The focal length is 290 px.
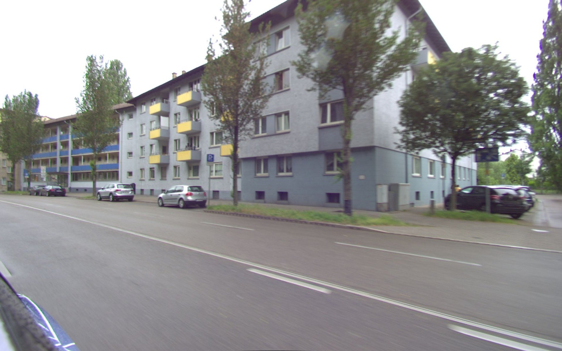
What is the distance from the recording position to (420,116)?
1350 centimetres

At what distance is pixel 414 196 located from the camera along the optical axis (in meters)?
19.3

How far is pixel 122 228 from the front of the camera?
10723 millimetres

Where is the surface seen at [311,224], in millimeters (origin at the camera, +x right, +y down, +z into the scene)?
(1373, 1924, 11500)

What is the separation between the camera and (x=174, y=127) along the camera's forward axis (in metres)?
31.2

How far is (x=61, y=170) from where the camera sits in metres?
52.3

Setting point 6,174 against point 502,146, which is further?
point 6,174

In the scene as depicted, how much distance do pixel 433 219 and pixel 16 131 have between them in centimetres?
5616

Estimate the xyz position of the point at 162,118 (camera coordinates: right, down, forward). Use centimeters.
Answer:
(-1288, -615, 3280)

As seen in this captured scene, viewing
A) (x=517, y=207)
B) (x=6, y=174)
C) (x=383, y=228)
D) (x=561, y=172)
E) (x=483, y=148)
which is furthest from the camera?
(x=6, y=174)

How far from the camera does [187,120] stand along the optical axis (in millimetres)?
29201

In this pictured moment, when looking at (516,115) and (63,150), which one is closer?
(516,115)

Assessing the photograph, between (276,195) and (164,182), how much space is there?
17.7 m

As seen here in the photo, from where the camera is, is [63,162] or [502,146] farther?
[63,162]

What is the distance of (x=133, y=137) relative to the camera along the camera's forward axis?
40186 mm

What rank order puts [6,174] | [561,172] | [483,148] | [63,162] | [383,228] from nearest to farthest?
[383,228] → [483,148] → [561,172] → [63,162] → [6,174]

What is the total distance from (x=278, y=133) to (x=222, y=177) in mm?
8015

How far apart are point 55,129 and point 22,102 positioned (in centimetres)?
642

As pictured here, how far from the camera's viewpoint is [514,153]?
1233cm

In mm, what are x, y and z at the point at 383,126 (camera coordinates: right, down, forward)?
(5778, -2545, 15800)

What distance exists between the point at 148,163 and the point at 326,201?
23126mm

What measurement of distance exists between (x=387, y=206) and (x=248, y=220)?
23.5 feet

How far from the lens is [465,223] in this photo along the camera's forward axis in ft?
37.8
